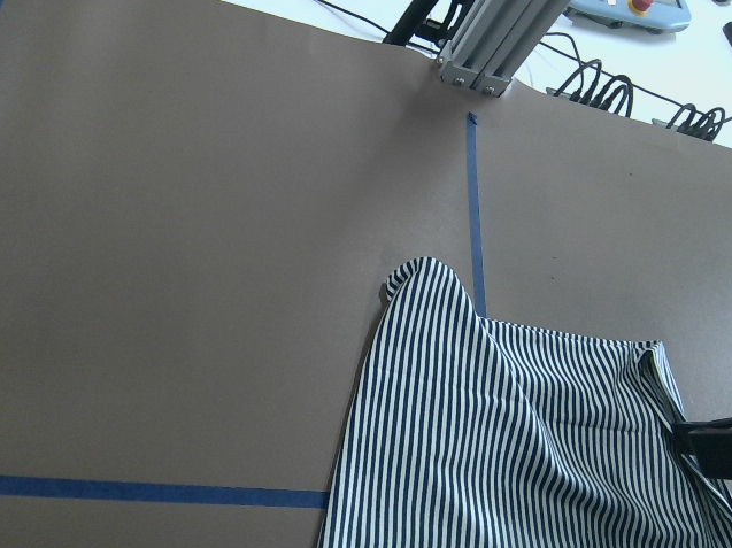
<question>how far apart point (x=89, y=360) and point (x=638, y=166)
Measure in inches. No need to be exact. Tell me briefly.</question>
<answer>It comes to 21 inches.</answer>
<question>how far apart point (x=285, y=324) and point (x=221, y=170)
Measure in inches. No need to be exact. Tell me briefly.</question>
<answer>It comes to 5 inches.</answer>
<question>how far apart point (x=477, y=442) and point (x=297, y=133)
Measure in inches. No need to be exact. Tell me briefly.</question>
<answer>It comes to 11 inches.</answer>
